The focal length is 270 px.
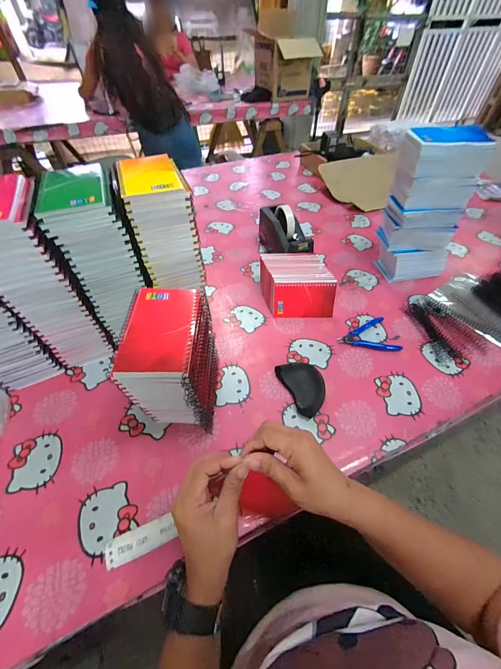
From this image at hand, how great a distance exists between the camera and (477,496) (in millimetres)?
1200

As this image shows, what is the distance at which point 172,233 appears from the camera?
1.376ft

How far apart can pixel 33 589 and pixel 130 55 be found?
213.7cm

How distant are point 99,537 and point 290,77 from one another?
2.43 metres

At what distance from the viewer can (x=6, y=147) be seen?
1584 millimetres

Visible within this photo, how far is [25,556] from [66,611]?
3.44 inches

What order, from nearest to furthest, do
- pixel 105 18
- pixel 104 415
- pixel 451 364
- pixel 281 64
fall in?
pixel 104 415
pixel 451 364
pixel 105 18
pixel 281 64

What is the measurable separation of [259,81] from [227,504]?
2.43 metres

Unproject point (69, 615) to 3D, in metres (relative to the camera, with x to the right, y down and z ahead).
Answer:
(-0.211, 0.327, 0.321)

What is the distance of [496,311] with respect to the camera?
617 millimetres

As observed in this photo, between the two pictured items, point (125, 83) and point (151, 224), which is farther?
point (125, 83)

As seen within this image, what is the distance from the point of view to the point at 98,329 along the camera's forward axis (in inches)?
19.52

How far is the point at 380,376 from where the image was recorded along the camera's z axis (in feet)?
1.70

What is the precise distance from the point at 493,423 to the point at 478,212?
1010 millimetres

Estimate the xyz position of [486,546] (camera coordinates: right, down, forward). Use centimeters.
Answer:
(95.9, 85.9, 111.7)

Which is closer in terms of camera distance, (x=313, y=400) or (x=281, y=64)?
(x=313, y=400)

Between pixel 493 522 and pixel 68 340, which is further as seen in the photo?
pixel 493 522

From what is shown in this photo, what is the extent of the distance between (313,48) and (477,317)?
2.04 meters

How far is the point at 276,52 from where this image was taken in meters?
1.66

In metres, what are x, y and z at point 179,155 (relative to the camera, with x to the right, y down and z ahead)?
(-0.445, -1.119, 1.719)

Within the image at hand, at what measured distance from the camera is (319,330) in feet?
1.94

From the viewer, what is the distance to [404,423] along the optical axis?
1.526ft

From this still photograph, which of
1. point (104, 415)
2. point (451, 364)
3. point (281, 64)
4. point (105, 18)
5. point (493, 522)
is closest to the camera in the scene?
point (104, 415)
